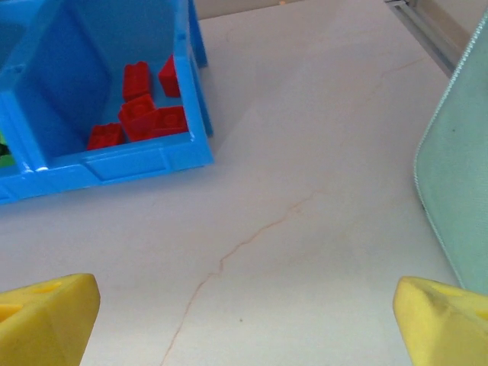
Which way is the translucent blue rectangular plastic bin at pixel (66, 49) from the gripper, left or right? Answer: My answer: left.
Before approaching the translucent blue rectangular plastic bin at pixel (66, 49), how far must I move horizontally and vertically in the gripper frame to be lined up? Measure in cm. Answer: Shift 19.6 centimetres left and 5.7 centimetres up.
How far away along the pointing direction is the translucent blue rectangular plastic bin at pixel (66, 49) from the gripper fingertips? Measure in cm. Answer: It's 28.3 centimetres.
